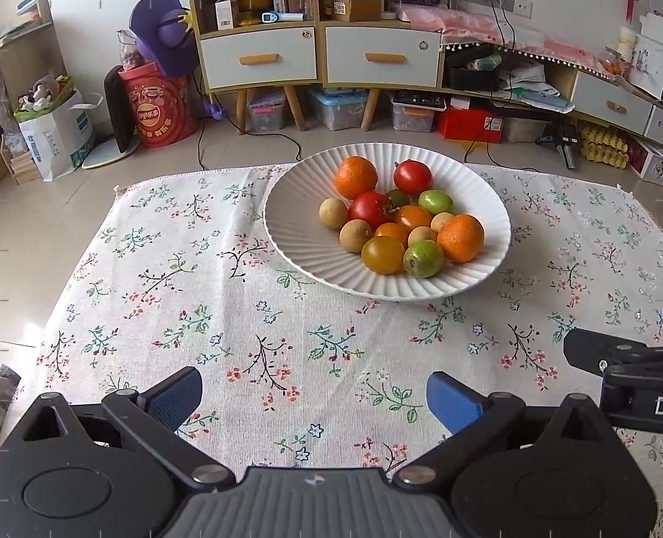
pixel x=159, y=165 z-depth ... 1068 mm
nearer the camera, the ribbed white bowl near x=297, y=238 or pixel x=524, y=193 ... the ribbed white bowl near x=297, y=238
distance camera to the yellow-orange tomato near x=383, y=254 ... 246 mm
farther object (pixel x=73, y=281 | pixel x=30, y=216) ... pixel x=30, y=216
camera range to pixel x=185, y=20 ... 848 mm
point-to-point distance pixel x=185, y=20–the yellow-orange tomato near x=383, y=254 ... 1118 mm
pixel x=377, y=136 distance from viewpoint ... 1128 mm
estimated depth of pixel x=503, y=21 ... 851 mm
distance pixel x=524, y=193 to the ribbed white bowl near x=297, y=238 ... 287 mm
